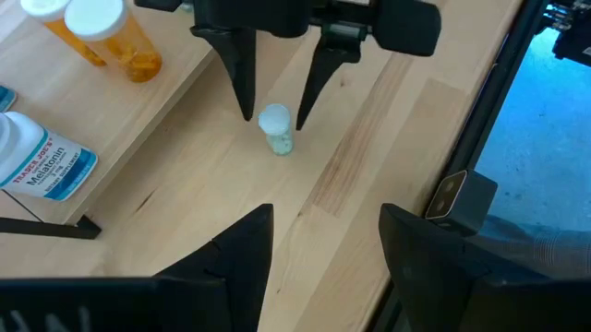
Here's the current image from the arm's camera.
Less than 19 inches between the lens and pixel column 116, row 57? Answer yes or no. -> yes
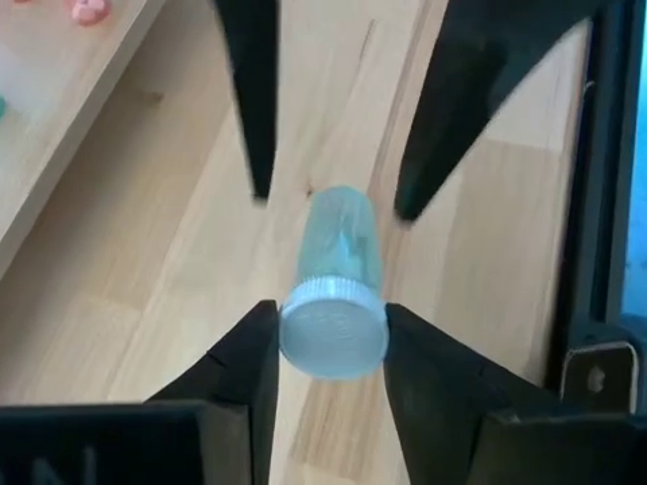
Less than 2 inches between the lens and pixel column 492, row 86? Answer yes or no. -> no
